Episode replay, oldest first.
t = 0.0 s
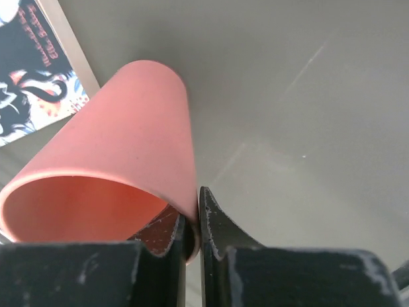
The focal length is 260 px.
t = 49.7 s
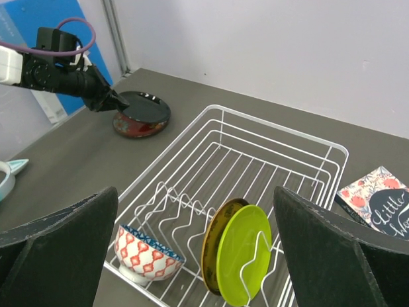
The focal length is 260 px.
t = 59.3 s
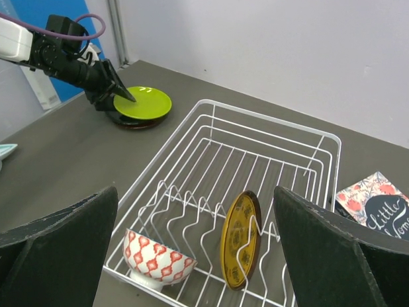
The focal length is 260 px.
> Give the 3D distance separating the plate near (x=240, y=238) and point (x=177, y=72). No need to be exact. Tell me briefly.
I get 67 centimetres.
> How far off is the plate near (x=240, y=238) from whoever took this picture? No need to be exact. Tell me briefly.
The depth is 40 centimetres.
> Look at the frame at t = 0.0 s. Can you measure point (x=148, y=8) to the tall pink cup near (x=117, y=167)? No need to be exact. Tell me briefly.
About 16 centimetres, straight-line.
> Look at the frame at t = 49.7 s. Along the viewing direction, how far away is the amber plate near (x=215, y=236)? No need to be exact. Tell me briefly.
Roughly 36 centimetres from the viewpoint.
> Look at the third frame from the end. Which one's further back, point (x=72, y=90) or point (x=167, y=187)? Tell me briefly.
I'd go with point (x=72, y=90).
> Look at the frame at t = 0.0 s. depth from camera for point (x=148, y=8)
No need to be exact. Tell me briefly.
Maybe 20 centimetres.
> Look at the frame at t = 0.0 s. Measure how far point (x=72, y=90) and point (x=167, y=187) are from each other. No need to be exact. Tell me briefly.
Roughly 16 centimetres in a straight line.
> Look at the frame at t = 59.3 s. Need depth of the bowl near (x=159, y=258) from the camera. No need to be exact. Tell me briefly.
33 centimetres, roughly.
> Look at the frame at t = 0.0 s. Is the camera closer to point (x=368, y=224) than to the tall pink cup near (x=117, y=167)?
nope
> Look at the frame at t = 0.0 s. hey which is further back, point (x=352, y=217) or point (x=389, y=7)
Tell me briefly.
Point (x=352, y=217) is deeper.
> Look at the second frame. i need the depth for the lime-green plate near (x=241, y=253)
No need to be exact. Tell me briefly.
Estimated at 39 centimetres.
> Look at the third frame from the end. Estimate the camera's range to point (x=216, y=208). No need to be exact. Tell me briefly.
The depth is 11 centimetres.
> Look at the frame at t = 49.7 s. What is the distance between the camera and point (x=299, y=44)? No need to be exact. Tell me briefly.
I'd say 66 centimetres.
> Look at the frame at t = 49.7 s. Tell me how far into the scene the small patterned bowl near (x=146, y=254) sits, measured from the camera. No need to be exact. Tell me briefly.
The camera is 35 centimetres from the small patterned bowl near (x=146, y=254).
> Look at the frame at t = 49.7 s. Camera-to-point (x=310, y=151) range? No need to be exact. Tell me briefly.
Estimated at 65 centimetres.
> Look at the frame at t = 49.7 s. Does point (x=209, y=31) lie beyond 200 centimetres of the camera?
nope
